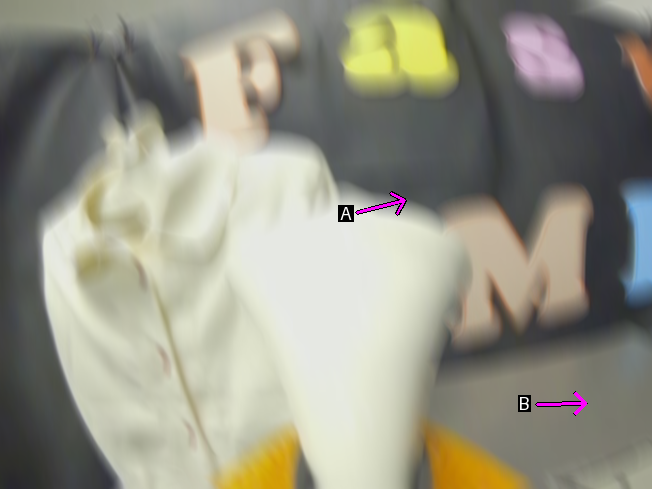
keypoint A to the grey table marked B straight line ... 49.1 cm
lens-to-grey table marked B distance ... 29.7 cm
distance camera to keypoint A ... 62.0 cm
